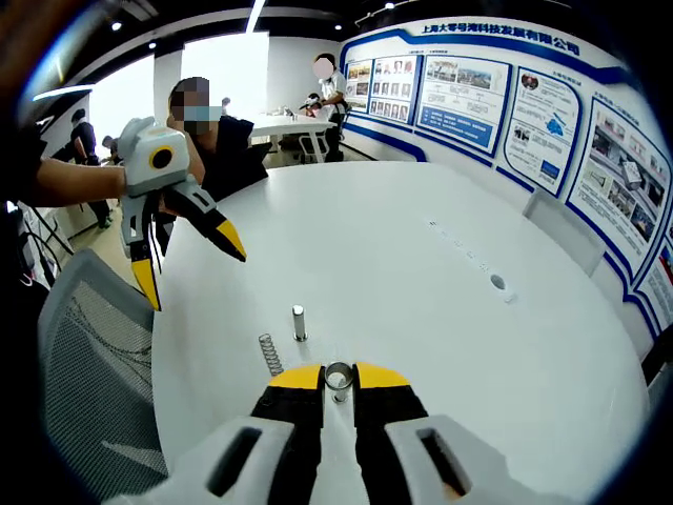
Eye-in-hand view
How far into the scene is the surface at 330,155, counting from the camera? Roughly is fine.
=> 8 ft
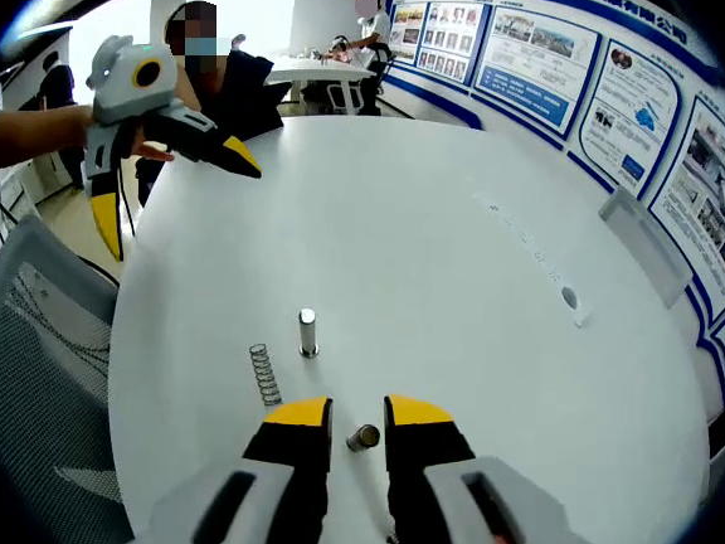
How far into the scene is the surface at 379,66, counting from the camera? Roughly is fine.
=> 6 ft
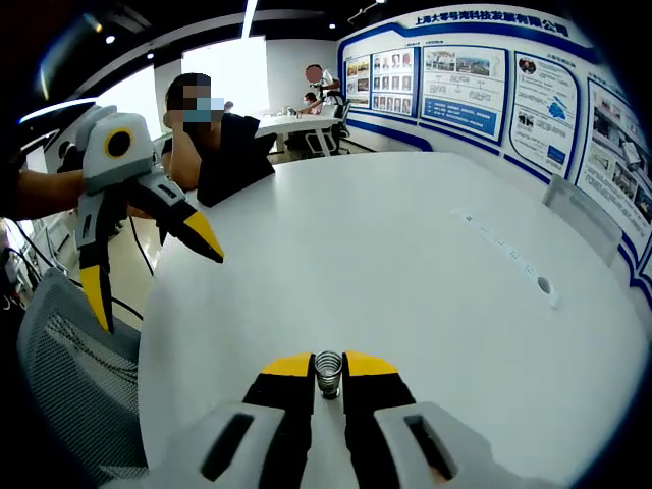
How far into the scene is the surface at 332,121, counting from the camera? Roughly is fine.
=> 6 ft
